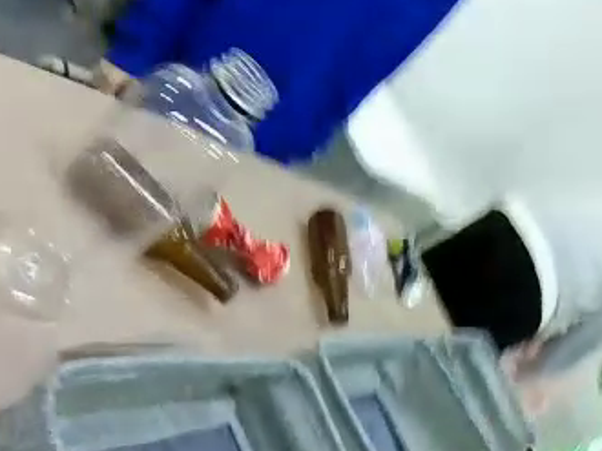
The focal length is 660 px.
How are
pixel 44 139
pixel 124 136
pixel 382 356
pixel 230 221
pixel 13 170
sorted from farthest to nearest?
pixel 382 356
pixel 230 221
pixel 44 139
pixel 13 170
pixel 124 136

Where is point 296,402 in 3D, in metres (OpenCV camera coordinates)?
(-0.004, 0.150, 0.547)

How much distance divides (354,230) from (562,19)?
7.813 feet

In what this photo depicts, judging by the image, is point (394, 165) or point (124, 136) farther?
point (394, 165)

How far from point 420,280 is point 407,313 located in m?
0.11

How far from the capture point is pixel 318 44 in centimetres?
103.5

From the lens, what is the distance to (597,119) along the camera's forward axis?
350.9 centimetres

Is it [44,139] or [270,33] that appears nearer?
[44,139]

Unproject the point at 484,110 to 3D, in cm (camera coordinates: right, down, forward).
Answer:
(95.9, -62.2, 338.2)

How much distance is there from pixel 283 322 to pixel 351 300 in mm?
210

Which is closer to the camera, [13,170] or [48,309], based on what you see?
[48,309]

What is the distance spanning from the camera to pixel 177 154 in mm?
386

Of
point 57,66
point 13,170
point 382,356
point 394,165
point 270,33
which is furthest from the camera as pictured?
point 57,66

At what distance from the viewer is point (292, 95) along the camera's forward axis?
1.09 meters

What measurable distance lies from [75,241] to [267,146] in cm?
64.8

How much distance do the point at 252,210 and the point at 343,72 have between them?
0.36 metres

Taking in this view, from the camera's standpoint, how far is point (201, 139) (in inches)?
15.08

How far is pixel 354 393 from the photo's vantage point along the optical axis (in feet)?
2.51

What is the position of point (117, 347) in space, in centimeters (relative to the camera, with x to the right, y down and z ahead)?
(-14.4, 9.3, 49.9)

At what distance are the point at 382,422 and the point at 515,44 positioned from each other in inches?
103.90

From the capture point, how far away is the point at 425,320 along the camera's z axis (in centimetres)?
114.7

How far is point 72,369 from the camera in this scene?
1.137 ft

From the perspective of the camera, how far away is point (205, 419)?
1.711 ft
